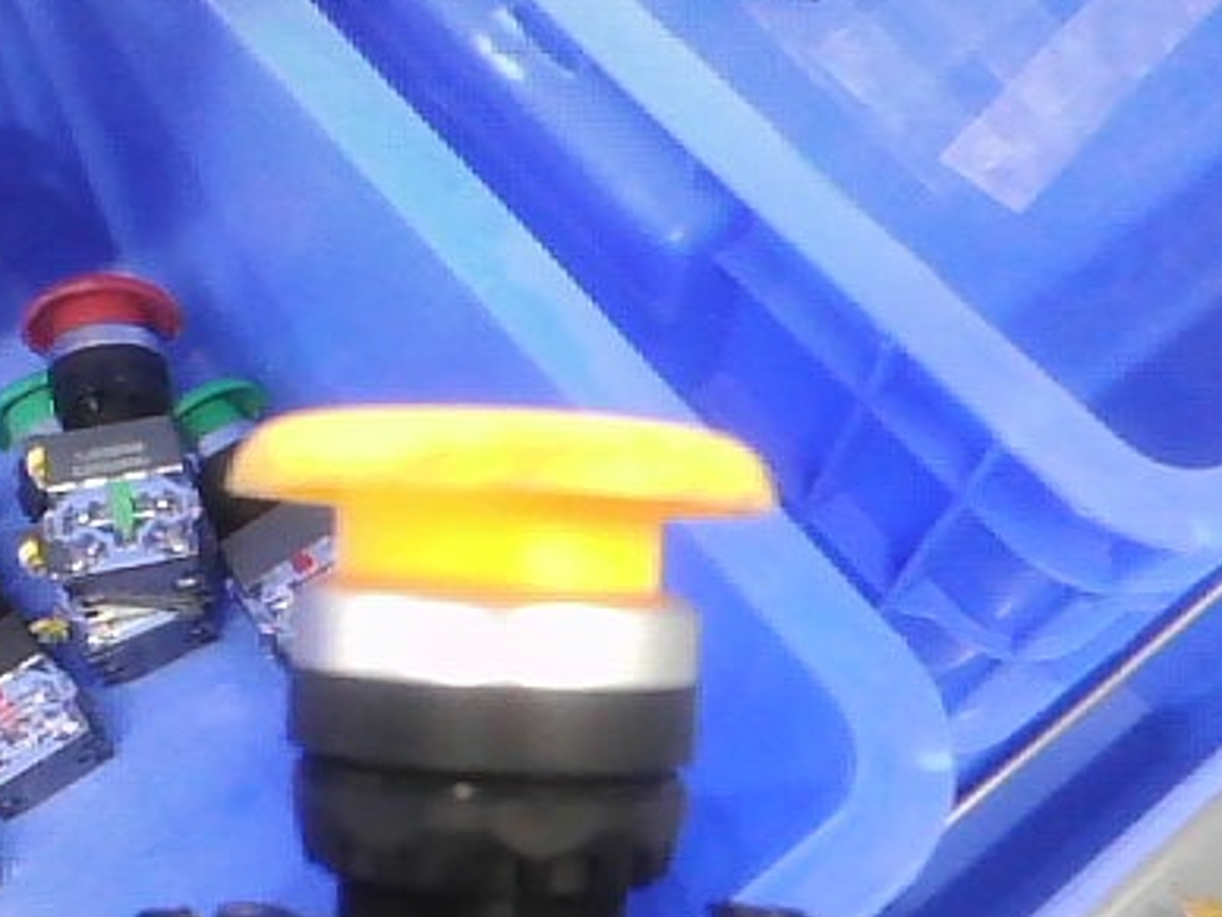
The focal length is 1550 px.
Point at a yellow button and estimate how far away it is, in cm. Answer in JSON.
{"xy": [461, 499], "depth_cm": 10.5}
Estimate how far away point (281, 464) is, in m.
0.11
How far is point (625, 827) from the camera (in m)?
0.10
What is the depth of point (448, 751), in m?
0.10
